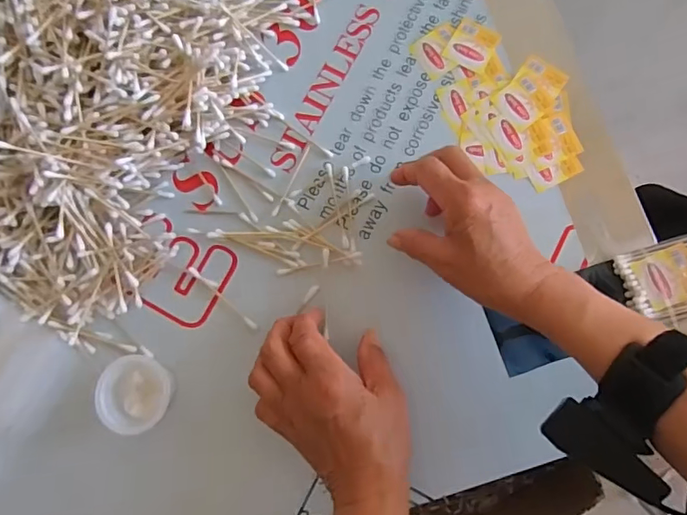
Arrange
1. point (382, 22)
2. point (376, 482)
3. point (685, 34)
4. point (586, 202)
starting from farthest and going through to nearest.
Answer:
point (685, 34) → point (382, 22) → point (586, 202) → point (376, 482)

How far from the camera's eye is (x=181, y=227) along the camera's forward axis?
0.447 m

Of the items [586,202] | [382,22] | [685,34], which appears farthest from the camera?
[685,34]

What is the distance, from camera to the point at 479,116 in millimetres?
410

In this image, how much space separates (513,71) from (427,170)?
14.5 centimetres

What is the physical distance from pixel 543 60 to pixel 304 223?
0.805ft

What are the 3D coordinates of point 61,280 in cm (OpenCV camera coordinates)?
(-22.0, 1.6, 44.5)

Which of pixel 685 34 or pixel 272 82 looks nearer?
pixel 272 82

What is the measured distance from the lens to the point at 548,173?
0.395 metres

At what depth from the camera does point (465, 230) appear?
1.062 feet

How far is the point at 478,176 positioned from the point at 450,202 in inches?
1.37

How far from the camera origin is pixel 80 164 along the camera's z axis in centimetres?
42.1

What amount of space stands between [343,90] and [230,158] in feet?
0.370

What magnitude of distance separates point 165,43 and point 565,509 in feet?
2.164

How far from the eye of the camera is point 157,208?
451 mm

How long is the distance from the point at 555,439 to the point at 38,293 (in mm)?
410

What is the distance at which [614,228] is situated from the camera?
0.380 m

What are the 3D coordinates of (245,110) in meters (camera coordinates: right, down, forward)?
(-0.080, -0.125, 0.434)

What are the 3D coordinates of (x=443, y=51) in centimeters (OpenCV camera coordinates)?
(8.7, -17.9, 42.2)

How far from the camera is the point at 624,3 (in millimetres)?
800

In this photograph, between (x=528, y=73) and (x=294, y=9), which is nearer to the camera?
(x=528, y=73)

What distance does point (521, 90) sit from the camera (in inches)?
16.00
